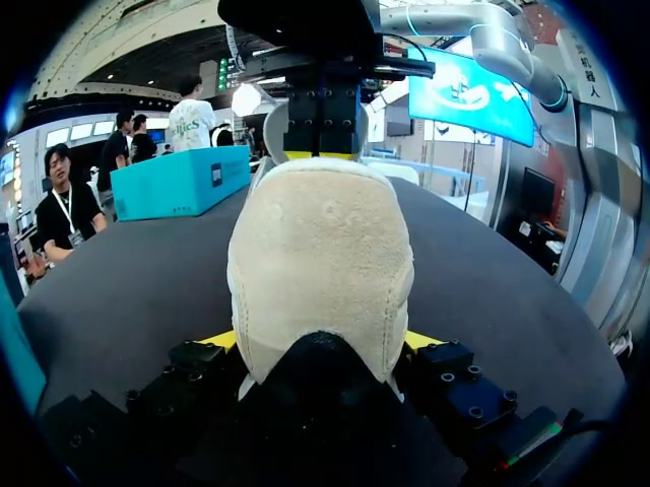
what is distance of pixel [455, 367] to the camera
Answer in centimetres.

Maybe 6.7 cm.

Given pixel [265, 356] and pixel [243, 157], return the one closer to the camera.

Should be pixel [265, 356].

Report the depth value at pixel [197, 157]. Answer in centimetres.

35.3 cm or so.

